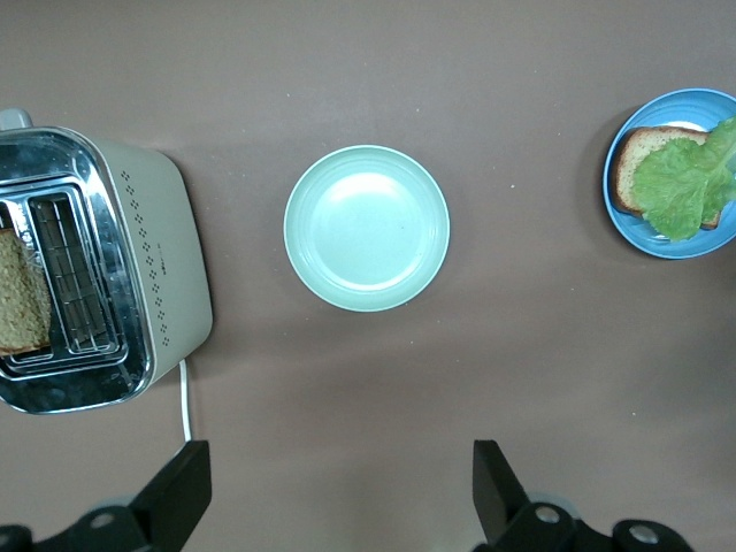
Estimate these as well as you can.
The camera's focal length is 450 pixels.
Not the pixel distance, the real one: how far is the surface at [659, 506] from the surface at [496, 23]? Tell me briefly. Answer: Looks like 68.7 centimetres.
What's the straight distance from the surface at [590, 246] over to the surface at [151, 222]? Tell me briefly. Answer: Estimated: 51.3 centimetres.
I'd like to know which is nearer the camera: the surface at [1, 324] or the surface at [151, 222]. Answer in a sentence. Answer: The closer one is the surface at [1, 324].
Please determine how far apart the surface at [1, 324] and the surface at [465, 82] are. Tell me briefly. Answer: Best guess: 52.8 centimetres.
